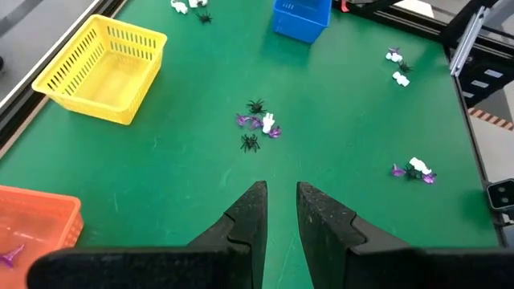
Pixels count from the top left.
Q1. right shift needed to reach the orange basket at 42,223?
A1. nope

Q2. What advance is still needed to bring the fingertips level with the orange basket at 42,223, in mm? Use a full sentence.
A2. Projected onto the approach axis, the distance from the fingertips to the orange basket at 42,223 comes to 145 mm.

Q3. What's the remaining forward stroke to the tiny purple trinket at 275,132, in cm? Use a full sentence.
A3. In the pointing direction, the distance still to close between the jaws and the tiny purple trinket at 275,132 is 30.4 cm.

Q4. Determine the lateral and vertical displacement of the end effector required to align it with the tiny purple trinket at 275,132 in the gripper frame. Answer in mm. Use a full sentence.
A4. To line the gripper up with the tiny purple trinket at 275,132 in its own frame, it should move 16 mm right and 64 mm down.

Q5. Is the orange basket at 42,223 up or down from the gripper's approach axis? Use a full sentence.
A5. To aim directly at the orange basket at 42,223, the end effector must shift, in its own frame, down.

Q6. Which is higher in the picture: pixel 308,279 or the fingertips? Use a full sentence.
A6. In the picture, the fingertips appear higher than pixel 308,279.

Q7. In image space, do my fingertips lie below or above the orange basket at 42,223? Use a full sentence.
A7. In the frame, the fingertips are above the orange basket at 42,223.

